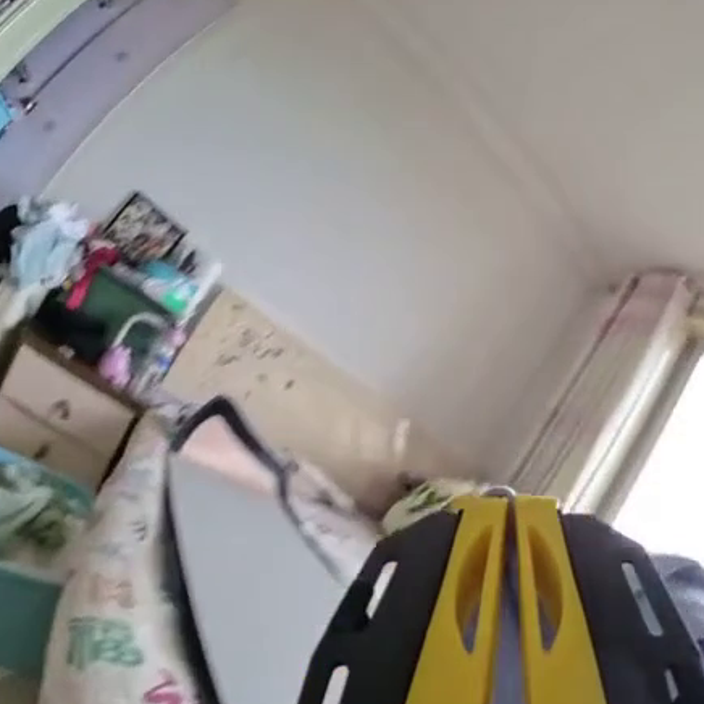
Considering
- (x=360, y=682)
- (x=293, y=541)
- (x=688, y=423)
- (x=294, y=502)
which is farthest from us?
(x=688, y=423)

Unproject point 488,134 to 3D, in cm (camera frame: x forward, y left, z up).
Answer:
(261.7, -72.1, 136.1)

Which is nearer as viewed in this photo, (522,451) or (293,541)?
(293,541)

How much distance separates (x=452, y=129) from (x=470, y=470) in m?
2.065

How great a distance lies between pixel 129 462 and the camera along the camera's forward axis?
109.6cm

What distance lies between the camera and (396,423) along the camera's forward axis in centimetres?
251.2

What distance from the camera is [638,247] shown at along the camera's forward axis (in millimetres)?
2663

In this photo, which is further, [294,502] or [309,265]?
[309,265]

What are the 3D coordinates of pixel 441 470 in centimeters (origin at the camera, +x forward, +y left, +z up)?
(260.6, -52.1, -69.9)

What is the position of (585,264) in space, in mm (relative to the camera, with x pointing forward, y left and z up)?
(3041, -1629, 720)

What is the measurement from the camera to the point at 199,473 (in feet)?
4.265

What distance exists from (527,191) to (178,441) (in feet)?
8.145

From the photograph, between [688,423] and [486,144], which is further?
[486,144]

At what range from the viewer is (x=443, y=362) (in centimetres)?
263.8

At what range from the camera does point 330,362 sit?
235.5cm

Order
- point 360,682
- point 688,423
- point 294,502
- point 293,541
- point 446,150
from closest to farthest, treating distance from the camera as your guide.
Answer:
1. point 360,682
2. point 293,541
3. point 294,502
4. point 688,423
5. point 446,150

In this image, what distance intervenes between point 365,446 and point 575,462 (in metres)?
1.149

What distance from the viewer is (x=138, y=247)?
6.384 feet

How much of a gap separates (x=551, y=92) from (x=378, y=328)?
1582 millimetres

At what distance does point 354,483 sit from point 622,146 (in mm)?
2350

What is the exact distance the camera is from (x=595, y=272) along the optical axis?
3.060 m

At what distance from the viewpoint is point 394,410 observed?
251.3 centimetres

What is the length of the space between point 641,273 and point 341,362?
6.939 ft
